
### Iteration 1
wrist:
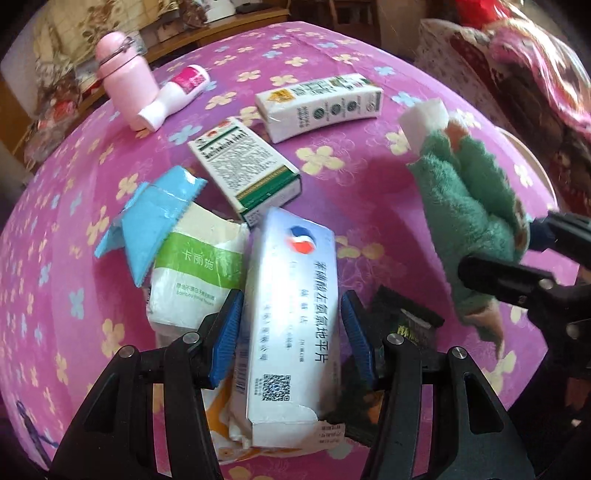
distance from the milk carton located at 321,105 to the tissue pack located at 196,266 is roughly 163 mm
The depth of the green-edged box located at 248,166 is 154 mm.
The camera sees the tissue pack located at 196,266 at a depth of 111 mm.

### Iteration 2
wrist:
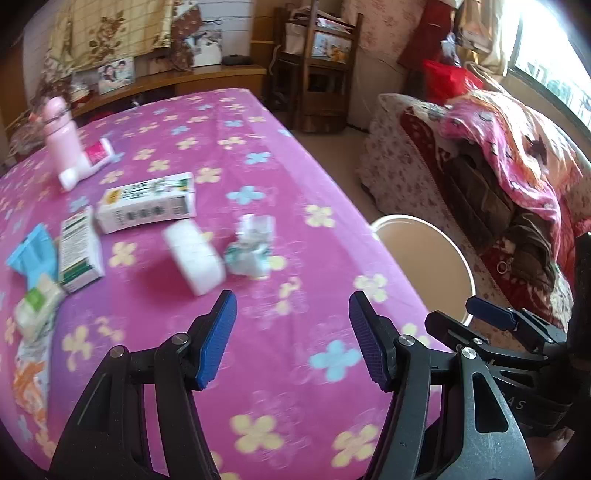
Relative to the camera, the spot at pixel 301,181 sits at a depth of 309 mm.
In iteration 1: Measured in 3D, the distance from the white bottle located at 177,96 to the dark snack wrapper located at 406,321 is 342 mm.
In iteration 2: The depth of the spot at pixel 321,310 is 198 mm.
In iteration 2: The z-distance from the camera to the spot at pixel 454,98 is 614 mm.
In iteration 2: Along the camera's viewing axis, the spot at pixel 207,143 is 351 mm out.
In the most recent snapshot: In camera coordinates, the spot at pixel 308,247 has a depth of 240 mm.
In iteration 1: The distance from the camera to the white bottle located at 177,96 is 227 mm.
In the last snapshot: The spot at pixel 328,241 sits 249 mm from the camera.
